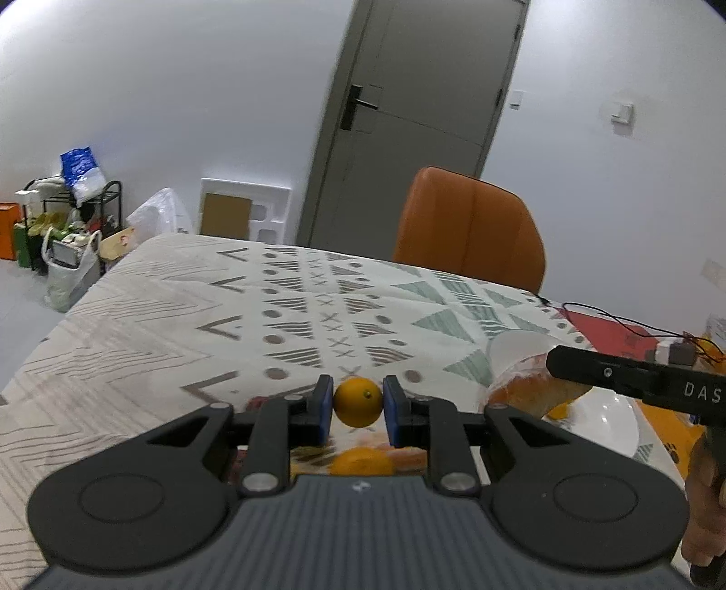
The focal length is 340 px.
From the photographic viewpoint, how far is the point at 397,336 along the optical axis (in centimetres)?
35.7

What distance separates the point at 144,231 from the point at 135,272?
124.7cm

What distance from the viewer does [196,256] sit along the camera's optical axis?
1.326 feet

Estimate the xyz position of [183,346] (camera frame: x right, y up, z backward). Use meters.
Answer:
(-0.152, -0.037, -0.259)

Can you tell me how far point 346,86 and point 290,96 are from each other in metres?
0.265

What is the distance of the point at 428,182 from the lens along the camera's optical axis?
0.726 m

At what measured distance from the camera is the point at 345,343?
0.323 metres

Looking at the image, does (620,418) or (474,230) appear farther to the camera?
(474,230)

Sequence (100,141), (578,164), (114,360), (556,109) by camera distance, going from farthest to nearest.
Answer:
(100,141) → (556,109) → (578,164) → (114,360)

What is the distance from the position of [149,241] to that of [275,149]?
1.235 meters

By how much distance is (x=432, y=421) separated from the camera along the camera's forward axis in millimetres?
92

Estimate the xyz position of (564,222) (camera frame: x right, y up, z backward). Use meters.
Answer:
(0.789, 0.314, -1.109)

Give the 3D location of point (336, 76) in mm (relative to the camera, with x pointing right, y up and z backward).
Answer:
(-109, 1055, -1316)

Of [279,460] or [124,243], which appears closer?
[279,460]

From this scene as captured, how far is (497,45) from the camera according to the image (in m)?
1.297

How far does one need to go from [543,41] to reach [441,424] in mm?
1892

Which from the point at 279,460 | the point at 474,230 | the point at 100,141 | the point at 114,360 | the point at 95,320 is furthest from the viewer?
the point at 100,141

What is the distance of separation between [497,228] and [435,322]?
55.5 centimetres

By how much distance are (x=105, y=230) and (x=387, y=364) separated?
1700 millimetres

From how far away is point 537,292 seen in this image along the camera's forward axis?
85.0 cm

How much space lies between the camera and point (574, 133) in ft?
3.348

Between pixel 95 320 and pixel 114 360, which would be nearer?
pixel 114 360

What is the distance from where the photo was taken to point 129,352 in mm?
232
